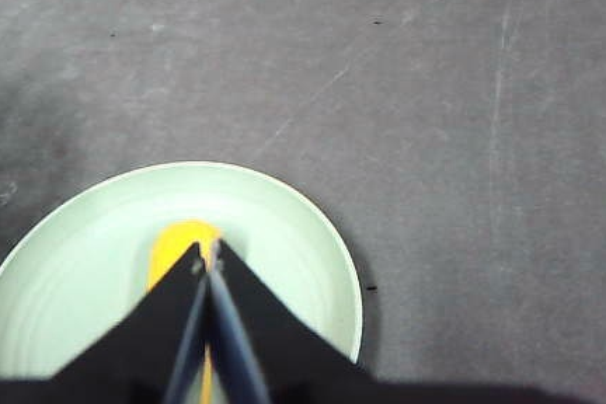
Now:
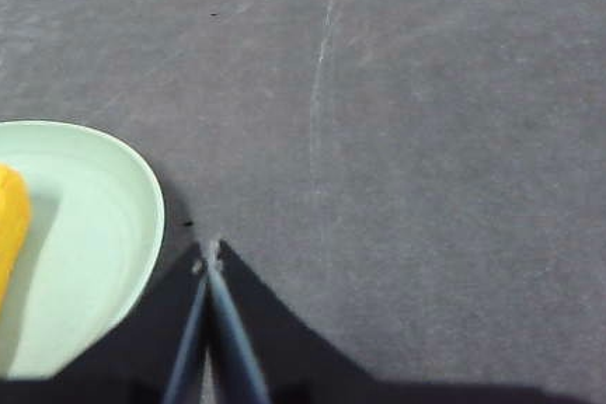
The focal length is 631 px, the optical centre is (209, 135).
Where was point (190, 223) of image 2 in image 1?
[374, 288]
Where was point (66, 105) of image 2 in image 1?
[238, 129]
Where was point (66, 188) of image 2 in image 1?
[253, 234]
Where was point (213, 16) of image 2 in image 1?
[377, 25]
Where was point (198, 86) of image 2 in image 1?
[368, 118]
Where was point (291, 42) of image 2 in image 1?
[463, 70]
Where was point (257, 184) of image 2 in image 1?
[438, 250]
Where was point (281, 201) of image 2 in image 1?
[464, 273]
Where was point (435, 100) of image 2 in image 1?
out of view
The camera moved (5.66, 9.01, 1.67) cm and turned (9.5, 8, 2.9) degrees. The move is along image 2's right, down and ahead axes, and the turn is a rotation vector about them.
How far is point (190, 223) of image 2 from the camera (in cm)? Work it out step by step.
In image 1: (374, 288)
Lens distortion: small
Without the rotation = (374, 288) rotated by (-9.5, -8, -2.9) degrees = (299, 392)
Parallax in y = 392 - 223 = 169 px
Pixels from centre = 392 - 135 = 257 px
Depth = (focal length * move down - pixels from centre * move ahead) / parallax = (631 * 9.01 - 257 * 1.67) / 169 = (5685.31 - 429.19) / 169 = 5256.12 / 169 = 31.1 cm
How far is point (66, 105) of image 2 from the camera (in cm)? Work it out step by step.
In image 1: (238, 129)
Lens distortion: small
Without the rotation = (238, 129) rotated by (-9.5, -8, -2.9) degrees = (152, 235)
Parallax in y = 235 - 105 = 130 px
Pixels from centre = 235 - 135 = 100 px
Depth = (focal length * move down - pixels from centre * move ahead) / parallax = (631 * 9.01 - 100 * 1.67) / 130 = (5685.31 - 167) / 130 = 5518.31 / 130 = 42.4 cm
